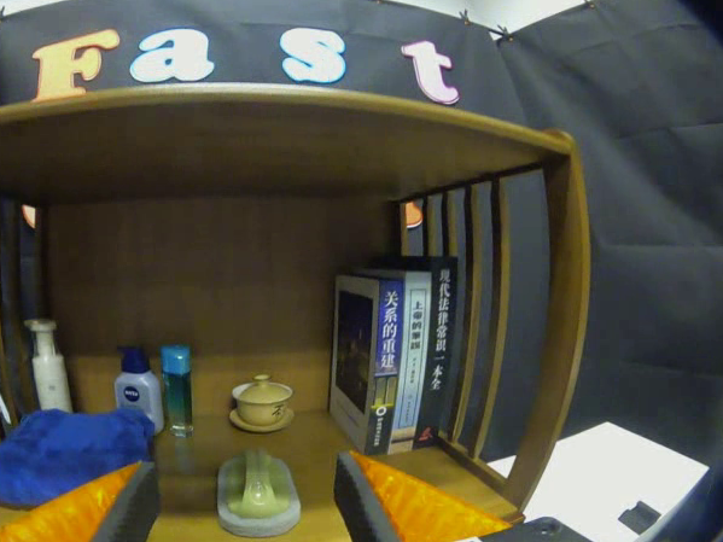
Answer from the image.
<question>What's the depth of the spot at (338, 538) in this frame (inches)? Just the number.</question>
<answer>10.6</answer>
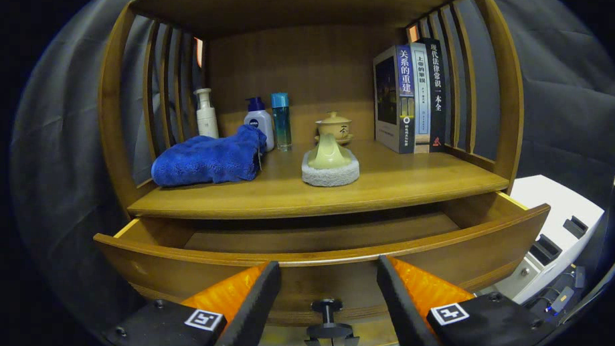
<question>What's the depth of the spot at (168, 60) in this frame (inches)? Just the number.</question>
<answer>12.4</answer>
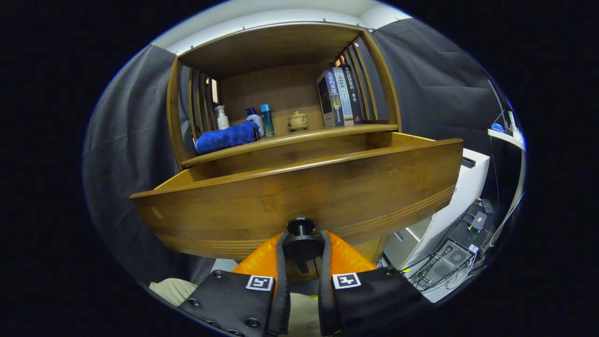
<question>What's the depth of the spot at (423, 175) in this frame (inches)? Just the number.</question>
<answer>5.9</answer>
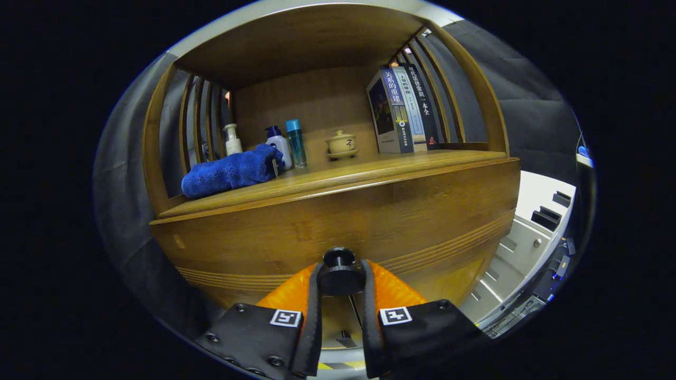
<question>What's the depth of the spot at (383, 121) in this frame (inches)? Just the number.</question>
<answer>15.1</answer>
